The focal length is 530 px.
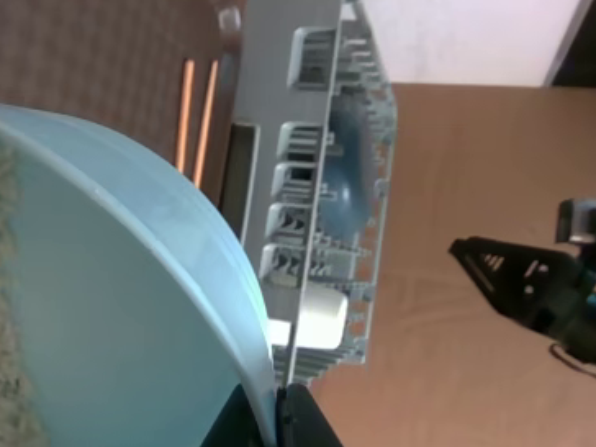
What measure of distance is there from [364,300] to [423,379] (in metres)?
0.251

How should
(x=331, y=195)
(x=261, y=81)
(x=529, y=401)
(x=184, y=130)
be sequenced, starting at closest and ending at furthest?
(x=184, y=130) → (x=261, y=81) → (x=331, y=195) → (x=529, y=401)

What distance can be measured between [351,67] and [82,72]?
45.8 cm

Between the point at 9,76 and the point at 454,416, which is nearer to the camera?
the point at 9,76

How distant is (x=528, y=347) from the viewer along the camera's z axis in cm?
101.9

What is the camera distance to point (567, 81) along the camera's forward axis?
1.039m

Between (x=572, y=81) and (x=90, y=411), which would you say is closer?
(x=90, y=411)

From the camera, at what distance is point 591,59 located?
96.0 cm

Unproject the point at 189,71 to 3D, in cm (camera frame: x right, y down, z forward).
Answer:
(-9.1, -12.6, 43.6)

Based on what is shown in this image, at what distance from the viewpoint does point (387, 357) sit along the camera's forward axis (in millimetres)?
1089

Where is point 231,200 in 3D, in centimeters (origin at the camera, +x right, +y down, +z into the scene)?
(-6.7, -2.3, 52.9)

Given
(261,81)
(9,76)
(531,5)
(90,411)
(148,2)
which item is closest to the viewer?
(90,411)

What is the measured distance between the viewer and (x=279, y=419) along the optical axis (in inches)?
3.23

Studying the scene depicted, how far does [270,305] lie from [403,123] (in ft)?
2.418

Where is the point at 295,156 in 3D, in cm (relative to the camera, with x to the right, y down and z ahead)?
(-0.3, -6.6, 52.1)

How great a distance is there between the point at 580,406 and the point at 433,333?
0.918ft

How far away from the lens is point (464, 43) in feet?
3.052

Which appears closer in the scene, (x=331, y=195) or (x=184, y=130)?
(x=184, y=130)

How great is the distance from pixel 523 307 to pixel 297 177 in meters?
0.229

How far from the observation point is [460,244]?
50.1cm

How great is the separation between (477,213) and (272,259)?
67.5 centimetres

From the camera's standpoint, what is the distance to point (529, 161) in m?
1.057

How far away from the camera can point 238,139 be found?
0.537m
